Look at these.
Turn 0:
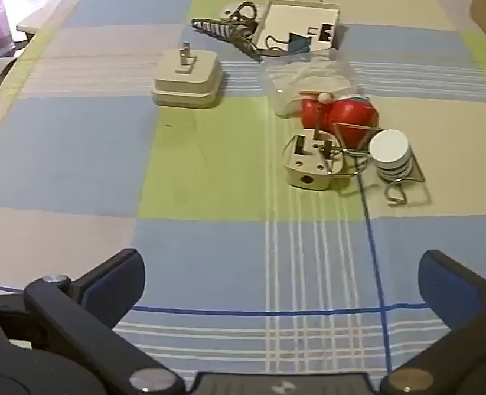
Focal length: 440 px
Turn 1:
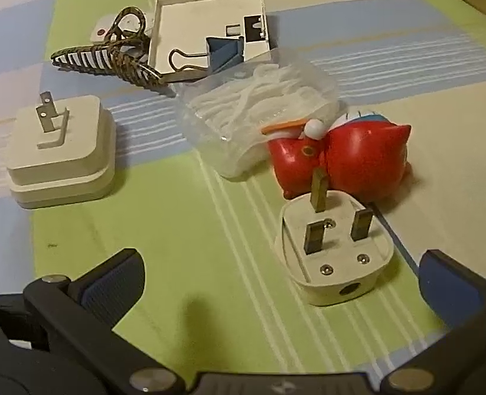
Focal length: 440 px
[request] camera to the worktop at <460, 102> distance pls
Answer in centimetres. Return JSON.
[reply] {"estimate_cm": 26.4}
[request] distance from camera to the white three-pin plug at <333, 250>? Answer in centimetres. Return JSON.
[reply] {"estimate_cm": 18.2}
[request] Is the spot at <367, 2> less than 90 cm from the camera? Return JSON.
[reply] {"estimate": true}
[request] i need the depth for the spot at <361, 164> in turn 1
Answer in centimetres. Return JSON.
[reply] {"estimate_cm": 19.3}
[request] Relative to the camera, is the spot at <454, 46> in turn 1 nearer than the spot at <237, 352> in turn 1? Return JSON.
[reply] {"estimate": false}
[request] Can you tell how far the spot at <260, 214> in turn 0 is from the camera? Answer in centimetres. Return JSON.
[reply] {"estimate_cm": 33.0}
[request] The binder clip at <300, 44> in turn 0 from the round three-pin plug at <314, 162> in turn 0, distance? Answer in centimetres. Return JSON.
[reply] {"estimate_cm": 14.9}
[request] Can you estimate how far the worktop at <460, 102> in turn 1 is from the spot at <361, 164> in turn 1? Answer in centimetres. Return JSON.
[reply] {"estimate_cm": 12.5}
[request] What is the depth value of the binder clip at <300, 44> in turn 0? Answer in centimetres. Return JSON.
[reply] {"estimate_cm": 41.8}
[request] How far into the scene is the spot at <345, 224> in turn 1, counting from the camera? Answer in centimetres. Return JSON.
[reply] {"estimate_cm": 19.1}
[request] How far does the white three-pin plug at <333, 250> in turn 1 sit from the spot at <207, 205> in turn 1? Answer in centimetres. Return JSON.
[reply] {"estimate_cm": 7.4}
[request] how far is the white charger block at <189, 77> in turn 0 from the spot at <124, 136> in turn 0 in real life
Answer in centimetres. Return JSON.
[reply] {"estimate_cm": 8.0}
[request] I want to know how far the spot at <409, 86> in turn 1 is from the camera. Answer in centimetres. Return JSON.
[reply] {"estimate_cm": 27.9}
